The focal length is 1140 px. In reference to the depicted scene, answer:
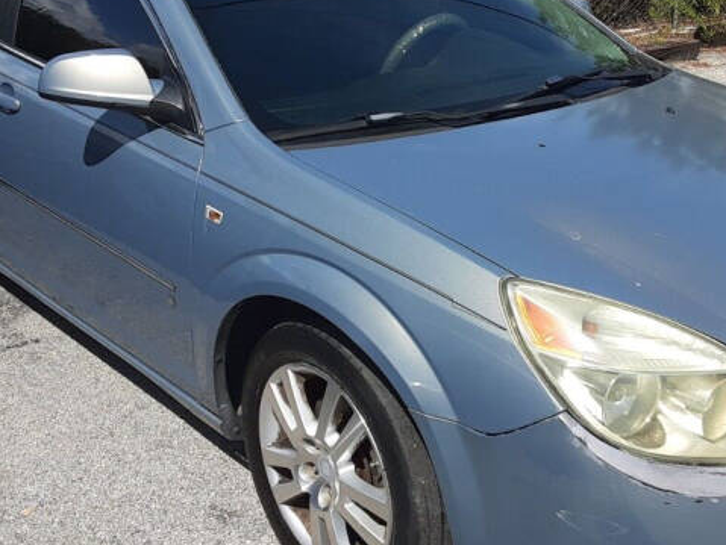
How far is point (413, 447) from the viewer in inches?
96.6

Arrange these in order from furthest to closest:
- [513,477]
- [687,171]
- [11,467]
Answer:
[11,467] > [687,171] > [513,477]

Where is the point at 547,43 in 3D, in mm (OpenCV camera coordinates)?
(611, -759, 3711)

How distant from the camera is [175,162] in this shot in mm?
3070

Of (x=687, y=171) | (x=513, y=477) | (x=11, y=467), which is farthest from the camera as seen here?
(x=11, y=467)

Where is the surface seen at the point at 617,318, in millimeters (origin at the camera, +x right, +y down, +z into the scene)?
(517, 94, 2290)

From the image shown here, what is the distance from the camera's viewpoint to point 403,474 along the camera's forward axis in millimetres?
2462

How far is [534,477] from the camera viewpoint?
2241mm

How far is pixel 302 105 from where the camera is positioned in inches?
121

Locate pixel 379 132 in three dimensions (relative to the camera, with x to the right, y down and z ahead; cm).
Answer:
(4, -37, 298)

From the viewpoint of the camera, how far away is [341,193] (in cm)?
266

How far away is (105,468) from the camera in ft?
11.5

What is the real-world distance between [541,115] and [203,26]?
0.98 meters

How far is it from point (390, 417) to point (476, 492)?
258mm

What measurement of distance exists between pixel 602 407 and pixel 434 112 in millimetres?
1187

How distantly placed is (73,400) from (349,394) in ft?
5.33

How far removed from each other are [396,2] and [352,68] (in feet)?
1.33

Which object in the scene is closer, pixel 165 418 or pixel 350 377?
pixel 350 377

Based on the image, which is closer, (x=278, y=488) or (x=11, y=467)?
(x=278, y=488)

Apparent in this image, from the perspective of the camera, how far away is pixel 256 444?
2997 mm

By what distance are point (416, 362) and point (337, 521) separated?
58 cm

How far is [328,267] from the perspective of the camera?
2.60m

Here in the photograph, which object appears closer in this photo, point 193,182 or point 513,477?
point 513,477
